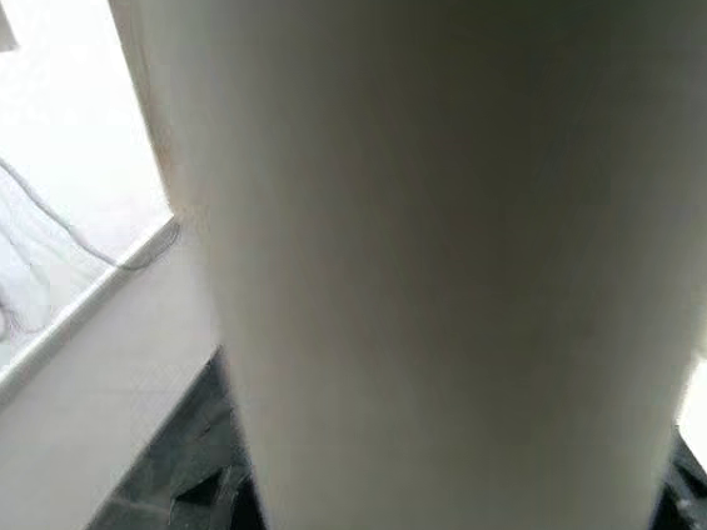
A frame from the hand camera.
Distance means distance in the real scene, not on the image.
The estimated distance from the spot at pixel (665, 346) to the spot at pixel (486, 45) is 33 mm.
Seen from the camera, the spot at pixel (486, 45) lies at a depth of 32 mm.
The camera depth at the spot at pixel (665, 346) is 45 mm.
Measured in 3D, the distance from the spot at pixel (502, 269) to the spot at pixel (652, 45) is 18 mm.
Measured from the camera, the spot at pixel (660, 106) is 34 mm away.
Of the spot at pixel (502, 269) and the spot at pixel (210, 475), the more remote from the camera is the spot at pixel (210, 475).
